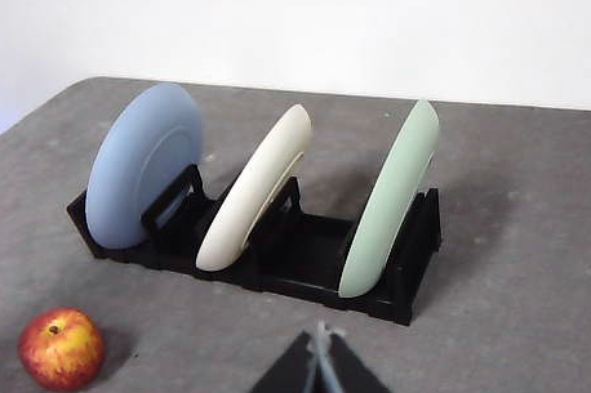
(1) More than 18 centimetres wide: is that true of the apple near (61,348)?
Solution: Nope
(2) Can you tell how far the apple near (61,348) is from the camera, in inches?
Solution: About 20.7 inches
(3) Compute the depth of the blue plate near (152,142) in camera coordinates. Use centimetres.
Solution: About 58.3 centimetres
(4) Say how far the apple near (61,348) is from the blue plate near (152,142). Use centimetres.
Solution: About 21.3 centimetres
